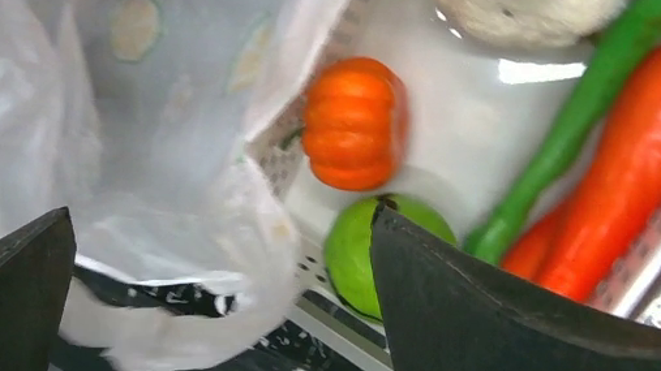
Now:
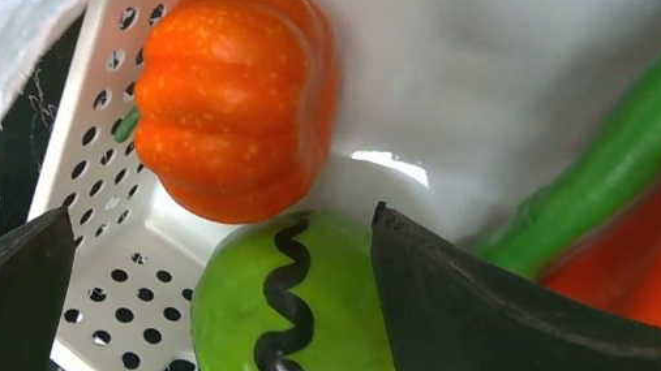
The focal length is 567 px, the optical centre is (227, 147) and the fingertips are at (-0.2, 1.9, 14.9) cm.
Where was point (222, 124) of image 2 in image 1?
[354, 127]
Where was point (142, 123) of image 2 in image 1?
[308, 131]
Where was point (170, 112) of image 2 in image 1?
[327, 122]
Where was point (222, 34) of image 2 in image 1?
[354, 83]
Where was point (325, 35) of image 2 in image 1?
[401, 91]
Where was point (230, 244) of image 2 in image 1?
[345, 211]
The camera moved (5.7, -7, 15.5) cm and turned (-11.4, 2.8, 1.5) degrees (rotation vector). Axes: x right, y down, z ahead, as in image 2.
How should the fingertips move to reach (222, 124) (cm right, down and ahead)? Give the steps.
In image 1: (354, 127)
Lens distortion: small
Corrected for the turn = (354, 127) rotated by (11.4, -2.8, -1.5) degrees = (326, 9)
Shift in y = 9 - 124 = -115 px
Pixels from centre = 9 - 147 = -138 px
Depth = (focal length · move down - pixels from centre · move ahead) / shift = (567 · (-7) - (-138) · 15.5) / (-115) = (-3969 - (-2139)) / (-115) = -1830 / (-115) = 15.9 cm
Right of the camera = (x - centre x) · depth / focal length = (222 - 227) · 15.9 / 567 = -0.1 cm
Down from the camera = (y - centre y) · depth / focal length = (124 - 147) · 15.9 / 567 = -0.6 cm
From the fingertips = (right, down, depth) - fingertips = (-0.1, -0.6, 15.9) - (-0.2, 1.9, 14.9) = (0.1, -2.5, 1.0) cm
Would closing now pinch that exact spot? no
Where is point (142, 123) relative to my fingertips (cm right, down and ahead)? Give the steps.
In image 1: (308, 131)
Lens distortion: small
Corrected for the turn = (308, 131) rotated by (11.4, -2.8, -1.5) degrees = (280, 15)
Shift in x = 280 - 142 = 138 px
Pixels from centre = 280 - 227 = 53 px
Depth = (focal length · move right - pixels from centre · move ahead) / shift = (567 · 5.7 - 53 · 15.5) / 138 = (3231.9 - 821.5) / 138 = 2410.4 / 138 = 17.5 cm
Right of the camera = (x - centre x) · depth / focal length = (142 - 227) · 17.5 / 567 = -2.6 cm
Down from the camera = (y - centre y) · depth / focal length = (123 - 147) · 17.5 / 567 = -0.7 cm
From the fingertips = (right, down, depth) - fingertips = (-2.6, -0.7, 17.5) - (-0.2, 1.9, 14.9) = (-2.4, -2.6, 2.6) cm
Would closing now pinch that exact spot? no
